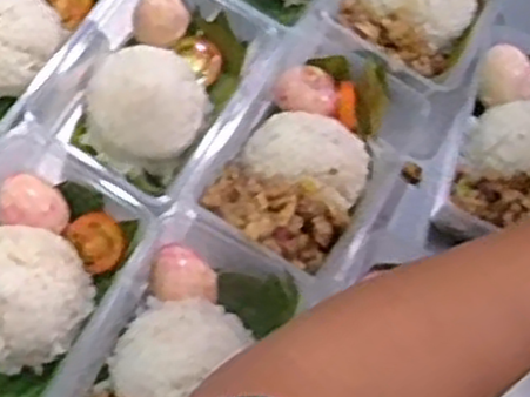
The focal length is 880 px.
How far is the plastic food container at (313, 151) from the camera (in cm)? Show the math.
Opposite edges: (377, 55), (255, 245)
True size ≈ 16.0 cm
Size in the image = √((377 − 255)² + (245 − 55)²) = 226 px
Distance from the camera = focal length × true size ÷ size in the image = 880 × 16.0 ÷ 226 = 62.3 cm
